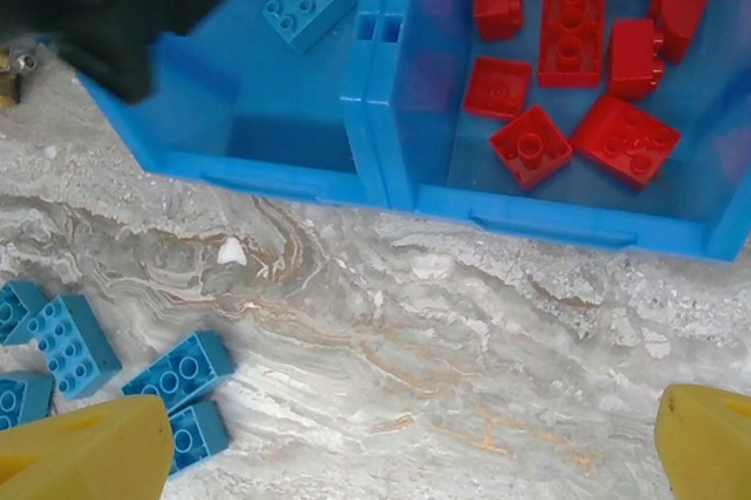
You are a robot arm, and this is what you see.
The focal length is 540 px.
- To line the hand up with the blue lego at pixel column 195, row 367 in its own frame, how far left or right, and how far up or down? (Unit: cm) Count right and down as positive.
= -13.0, 15.3
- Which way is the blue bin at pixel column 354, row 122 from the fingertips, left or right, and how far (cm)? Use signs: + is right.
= -2.2
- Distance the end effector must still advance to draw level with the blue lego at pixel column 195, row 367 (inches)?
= 7.4
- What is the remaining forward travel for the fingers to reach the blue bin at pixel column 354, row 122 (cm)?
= 14.6
